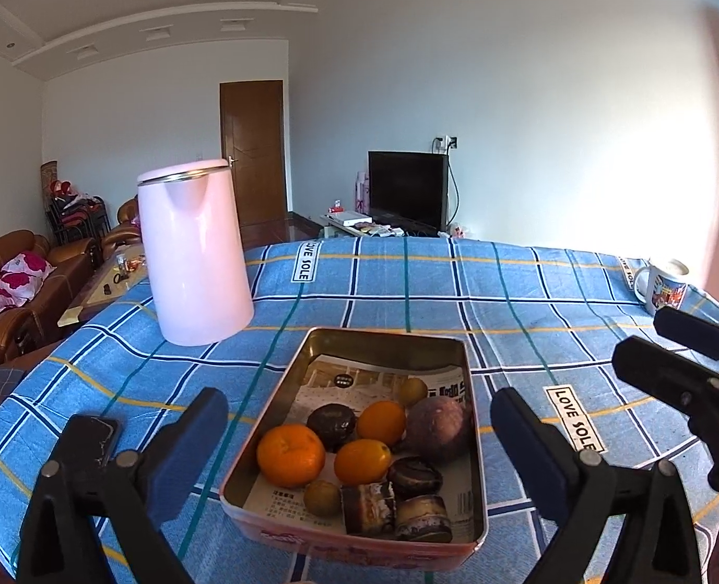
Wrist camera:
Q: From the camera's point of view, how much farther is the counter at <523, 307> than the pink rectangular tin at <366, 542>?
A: about 12.2 inches
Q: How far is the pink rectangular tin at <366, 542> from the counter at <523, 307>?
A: about 15.9 inches
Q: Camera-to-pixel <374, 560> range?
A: about 5.2 inches
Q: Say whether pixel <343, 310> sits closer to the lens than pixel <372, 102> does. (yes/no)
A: yes
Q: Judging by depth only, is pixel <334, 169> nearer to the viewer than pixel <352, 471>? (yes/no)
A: no
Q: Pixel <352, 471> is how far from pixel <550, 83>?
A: about 63.4 inches
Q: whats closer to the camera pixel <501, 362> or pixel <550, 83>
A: pixel <501, 362>
